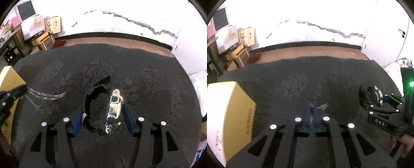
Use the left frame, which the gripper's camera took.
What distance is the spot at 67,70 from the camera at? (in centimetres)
22.3
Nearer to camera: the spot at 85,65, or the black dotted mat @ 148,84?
black dotted mat @ 148,84
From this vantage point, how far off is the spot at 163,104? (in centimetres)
15.6
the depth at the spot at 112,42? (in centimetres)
116.5
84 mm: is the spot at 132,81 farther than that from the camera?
yes
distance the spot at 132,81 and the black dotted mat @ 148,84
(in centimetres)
4.8
